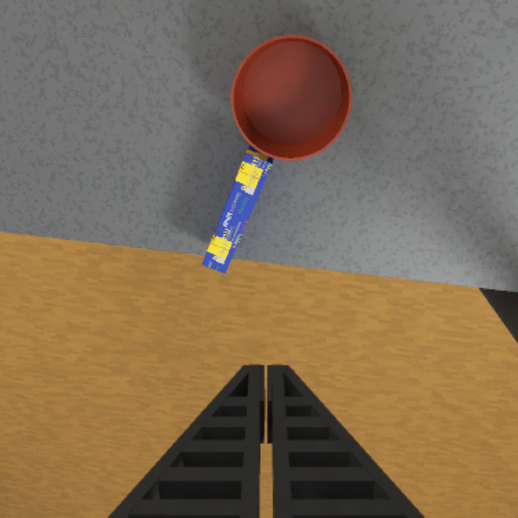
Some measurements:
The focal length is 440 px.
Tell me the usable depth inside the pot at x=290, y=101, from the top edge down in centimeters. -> 5
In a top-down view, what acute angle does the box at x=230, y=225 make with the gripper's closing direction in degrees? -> 68
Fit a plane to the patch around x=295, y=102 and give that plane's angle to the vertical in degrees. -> 90
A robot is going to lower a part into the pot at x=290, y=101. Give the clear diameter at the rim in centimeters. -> 11
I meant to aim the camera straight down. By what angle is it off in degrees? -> 28
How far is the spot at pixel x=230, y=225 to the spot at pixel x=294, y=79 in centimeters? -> 17
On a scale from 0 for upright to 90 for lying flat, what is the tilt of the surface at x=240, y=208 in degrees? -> 90
